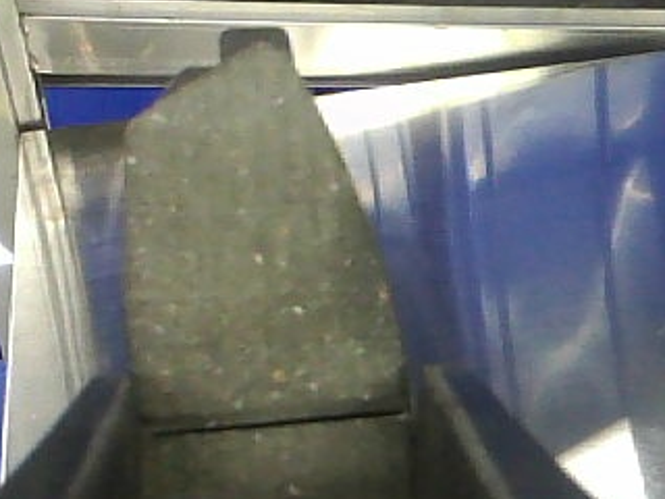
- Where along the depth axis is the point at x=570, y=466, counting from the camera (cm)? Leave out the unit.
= 44.0
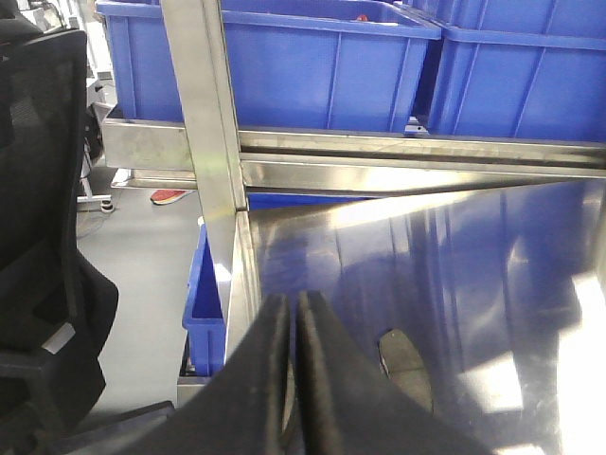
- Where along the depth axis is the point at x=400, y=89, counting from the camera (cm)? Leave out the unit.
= 70.7
